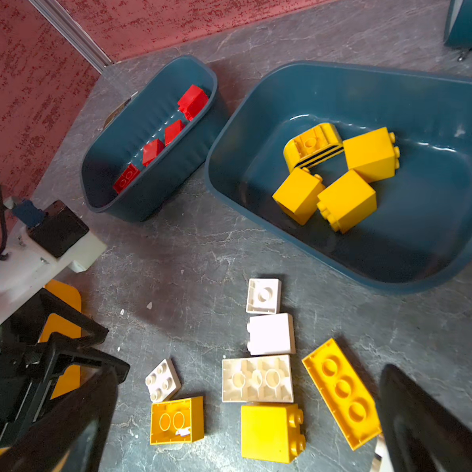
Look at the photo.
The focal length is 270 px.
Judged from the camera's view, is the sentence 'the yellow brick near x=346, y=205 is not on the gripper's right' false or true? false
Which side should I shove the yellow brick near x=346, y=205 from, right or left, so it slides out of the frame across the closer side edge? left
